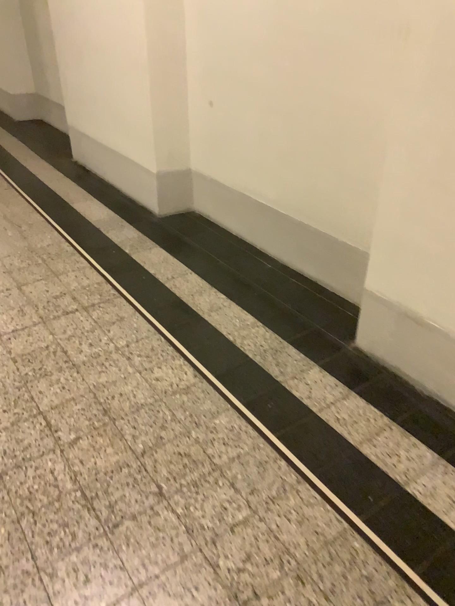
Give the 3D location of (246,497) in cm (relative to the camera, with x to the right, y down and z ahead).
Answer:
(6, 63, 159)

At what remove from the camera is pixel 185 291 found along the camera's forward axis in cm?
267

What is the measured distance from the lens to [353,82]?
7.04 ft

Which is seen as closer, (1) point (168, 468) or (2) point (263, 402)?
(1) point (168, 468)

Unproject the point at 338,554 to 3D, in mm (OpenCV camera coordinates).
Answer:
(317, 728, 1426)

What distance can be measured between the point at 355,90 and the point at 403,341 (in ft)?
3.53

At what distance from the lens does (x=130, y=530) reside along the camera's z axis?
1500 mm

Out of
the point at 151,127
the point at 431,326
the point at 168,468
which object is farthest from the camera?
the point at 151,127

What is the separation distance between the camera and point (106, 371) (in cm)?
212

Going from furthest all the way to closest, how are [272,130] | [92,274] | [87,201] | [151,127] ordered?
1. [87,201]
2. [151,127]
3. [92,274]
4. [272,130]

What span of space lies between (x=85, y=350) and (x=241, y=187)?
1.43 metres

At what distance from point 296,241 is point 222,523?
1.66 metres

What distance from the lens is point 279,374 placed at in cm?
210

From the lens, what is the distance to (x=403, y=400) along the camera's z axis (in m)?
1.97

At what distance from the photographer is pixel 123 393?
201cm

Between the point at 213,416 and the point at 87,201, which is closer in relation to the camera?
the point at 213,416

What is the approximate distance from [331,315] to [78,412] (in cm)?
126

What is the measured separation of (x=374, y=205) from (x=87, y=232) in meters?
1.92

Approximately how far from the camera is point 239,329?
2371mm

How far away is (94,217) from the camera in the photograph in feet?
11.6

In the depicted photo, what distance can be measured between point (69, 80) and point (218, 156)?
1907mm

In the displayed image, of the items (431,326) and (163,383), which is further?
(163,383)

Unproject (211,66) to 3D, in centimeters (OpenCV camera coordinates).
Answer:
(-9, -135, 297)
